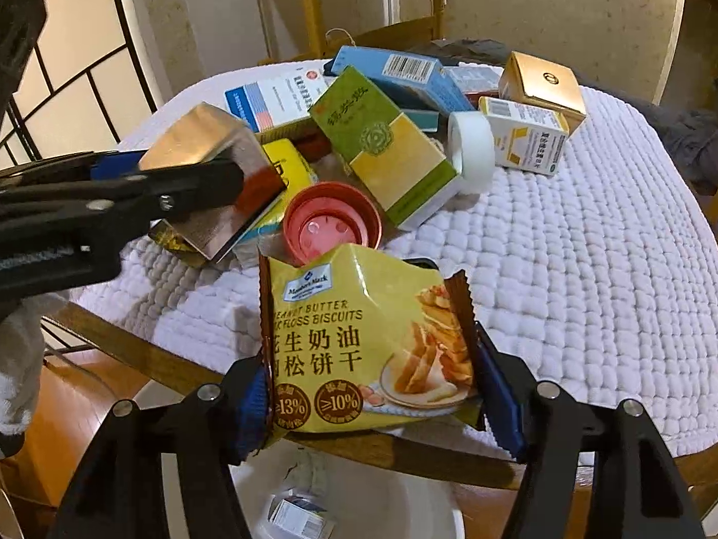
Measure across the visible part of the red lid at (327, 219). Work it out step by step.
Physical span: about 4.7 cm
Endpoints: (282, 230), (374, 208)
Span in the image = sqrt((374 - 282)^2 + (230 - 208)^2) = 95 px
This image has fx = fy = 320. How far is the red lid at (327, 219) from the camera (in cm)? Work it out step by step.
Depth = focal length * physical span / span in the image = 320 * 4.7 / 95 = 15.8 cm
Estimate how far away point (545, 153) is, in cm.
18.5
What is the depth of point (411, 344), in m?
0.088
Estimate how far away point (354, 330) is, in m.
0.087
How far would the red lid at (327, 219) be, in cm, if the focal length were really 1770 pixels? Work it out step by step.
Depth = focal length * physical span / span in the image = 1770 * 4.7 / 95 = 87.6 cm
